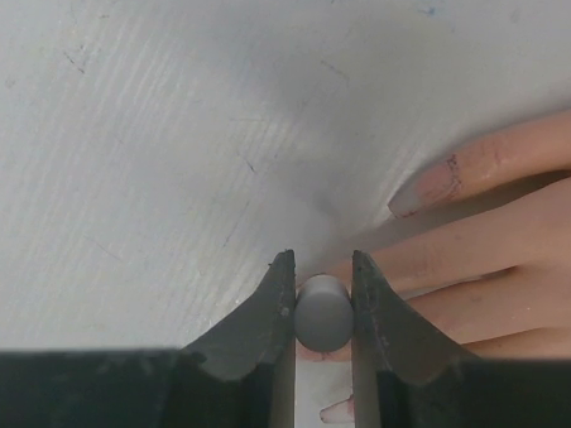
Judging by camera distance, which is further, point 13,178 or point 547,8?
point 13,178

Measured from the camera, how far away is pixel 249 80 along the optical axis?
16.5 cm

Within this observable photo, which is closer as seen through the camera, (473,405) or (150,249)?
(473,405)

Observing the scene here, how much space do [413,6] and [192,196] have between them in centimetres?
9.8

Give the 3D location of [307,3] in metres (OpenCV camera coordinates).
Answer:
(0.007, -0.069, 0.160)

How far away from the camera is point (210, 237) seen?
0.577 feet

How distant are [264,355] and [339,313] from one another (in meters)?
0.05

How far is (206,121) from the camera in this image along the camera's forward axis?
0.555 ft

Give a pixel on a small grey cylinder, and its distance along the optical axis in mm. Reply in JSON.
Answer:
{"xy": [322, 317], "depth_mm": 120}

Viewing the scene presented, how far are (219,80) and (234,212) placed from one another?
4.5cm

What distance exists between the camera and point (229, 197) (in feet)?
0.57

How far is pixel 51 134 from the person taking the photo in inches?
6.87

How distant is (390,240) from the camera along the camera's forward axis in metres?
0.17

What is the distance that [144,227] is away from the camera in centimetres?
17.7

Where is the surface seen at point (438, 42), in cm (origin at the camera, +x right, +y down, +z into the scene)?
(5.1, -5.7, 15.8)

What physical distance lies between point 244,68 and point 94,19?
52 mm

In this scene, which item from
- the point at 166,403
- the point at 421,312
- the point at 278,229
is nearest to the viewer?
the point at 166,403

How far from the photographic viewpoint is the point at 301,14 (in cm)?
16.0
